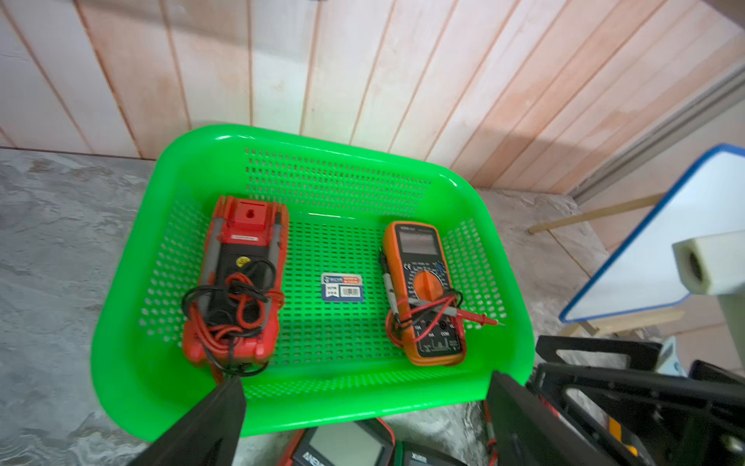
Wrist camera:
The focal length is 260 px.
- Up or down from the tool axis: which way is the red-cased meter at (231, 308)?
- Down
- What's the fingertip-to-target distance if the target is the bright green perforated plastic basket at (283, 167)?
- 10.7 inches
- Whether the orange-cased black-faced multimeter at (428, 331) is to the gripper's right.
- Yes
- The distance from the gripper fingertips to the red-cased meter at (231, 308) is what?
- 6.7 inches
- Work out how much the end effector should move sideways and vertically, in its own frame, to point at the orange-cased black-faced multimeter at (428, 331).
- Right: 2.6 inches; down: 4.8 inches
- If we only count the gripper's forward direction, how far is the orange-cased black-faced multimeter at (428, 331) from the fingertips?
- 5.7 inches
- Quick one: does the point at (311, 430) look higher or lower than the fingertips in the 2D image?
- Lower
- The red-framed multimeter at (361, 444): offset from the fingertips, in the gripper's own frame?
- Left: 0.2 inches; down: 6.9 inches; forward: 2.8 inches
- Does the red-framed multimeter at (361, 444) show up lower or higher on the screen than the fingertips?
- Lower
